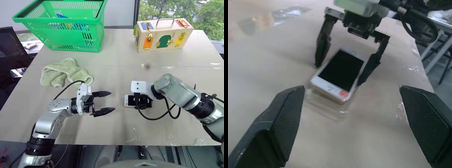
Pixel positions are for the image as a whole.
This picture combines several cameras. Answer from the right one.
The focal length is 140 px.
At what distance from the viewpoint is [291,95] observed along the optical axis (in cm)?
7.6

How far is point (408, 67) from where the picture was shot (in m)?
0.32

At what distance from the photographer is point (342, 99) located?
0.17m

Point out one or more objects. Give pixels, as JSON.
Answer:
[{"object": "clear plastic phone case", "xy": [327, 109]}, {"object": "white smartphone", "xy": [340, 71]}]

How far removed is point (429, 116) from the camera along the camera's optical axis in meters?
0.07

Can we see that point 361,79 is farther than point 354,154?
Yes

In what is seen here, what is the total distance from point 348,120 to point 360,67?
104 millimetres

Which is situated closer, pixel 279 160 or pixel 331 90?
pixel 279 160

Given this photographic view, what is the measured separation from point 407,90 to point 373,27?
12.8 cm

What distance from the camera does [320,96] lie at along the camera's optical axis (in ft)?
0.59

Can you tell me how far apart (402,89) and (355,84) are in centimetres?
10.5

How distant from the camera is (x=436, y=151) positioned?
0.06 m

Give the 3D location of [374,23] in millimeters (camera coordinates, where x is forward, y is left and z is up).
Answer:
(185, -47, 83)

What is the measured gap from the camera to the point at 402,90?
10.0 cm

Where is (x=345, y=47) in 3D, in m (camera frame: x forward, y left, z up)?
(0.263, -0.010, 0.070)

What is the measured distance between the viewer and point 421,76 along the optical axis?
11.80 inches

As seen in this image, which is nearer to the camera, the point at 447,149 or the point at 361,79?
the point at 447,149
